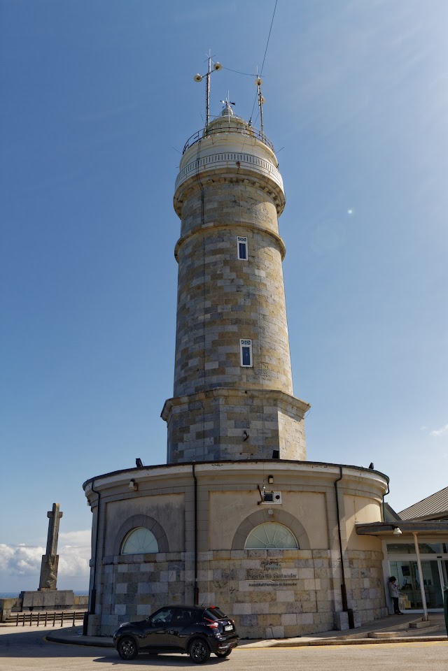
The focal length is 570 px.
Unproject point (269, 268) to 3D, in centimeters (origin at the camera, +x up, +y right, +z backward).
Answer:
(296, 198, -2483)

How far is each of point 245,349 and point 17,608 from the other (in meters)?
19.7

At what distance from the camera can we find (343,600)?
17250 millimetres

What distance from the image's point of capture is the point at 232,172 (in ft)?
84.0

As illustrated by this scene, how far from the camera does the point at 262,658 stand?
13.3 meters

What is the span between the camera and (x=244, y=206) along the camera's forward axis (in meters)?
25.3

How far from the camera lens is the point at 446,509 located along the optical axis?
25.8 meters

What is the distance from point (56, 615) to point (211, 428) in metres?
14.7

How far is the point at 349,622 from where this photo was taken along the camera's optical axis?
1711cm

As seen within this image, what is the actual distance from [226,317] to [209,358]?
1865mm

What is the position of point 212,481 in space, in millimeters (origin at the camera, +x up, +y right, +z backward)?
(-4560, -361, -17719)

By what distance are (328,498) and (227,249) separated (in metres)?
11.3

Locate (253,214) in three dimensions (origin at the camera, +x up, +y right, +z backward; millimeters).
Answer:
(5403, 1300, -25375)

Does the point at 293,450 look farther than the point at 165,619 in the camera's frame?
Yes

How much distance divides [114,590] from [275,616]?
5283mm

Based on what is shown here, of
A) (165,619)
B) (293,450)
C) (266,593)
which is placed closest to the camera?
(165,619)

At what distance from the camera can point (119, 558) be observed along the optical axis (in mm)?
18500

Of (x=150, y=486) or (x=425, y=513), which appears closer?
(x=150, y=486)

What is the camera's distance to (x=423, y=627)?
1686 centimetres

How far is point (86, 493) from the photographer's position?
21.8m

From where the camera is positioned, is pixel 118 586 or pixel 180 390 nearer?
pixel 118 586

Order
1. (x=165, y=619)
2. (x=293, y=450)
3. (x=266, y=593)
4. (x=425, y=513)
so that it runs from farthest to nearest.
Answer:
(x=425, y=513) > (x=293, y=450) > (x=266, y=593) > (x=165, y=619)

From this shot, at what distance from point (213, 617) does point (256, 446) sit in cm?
798
